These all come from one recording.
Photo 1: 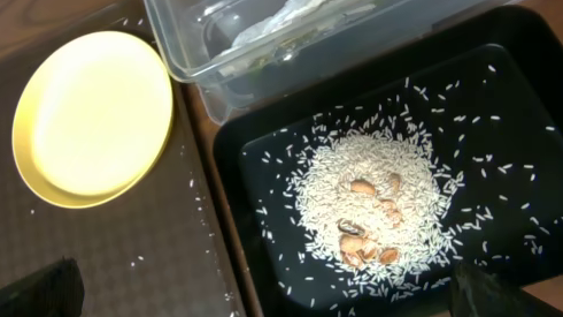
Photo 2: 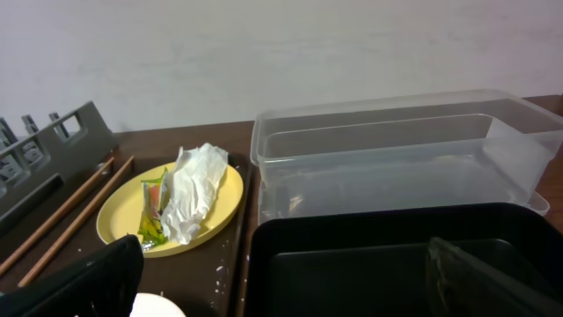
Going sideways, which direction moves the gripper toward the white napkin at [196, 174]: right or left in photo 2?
left
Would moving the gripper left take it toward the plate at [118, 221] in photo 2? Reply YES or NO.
YES
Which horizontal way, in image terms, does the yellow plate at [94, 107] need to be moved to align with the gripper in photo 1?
right
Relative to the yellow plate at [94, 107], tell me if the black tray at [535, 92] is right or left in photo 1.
right
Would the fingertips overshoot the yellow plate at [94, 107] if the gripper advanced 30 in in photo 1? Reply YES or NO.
YES
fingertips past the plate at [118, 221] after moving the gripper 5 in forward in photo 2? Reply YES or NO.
NO
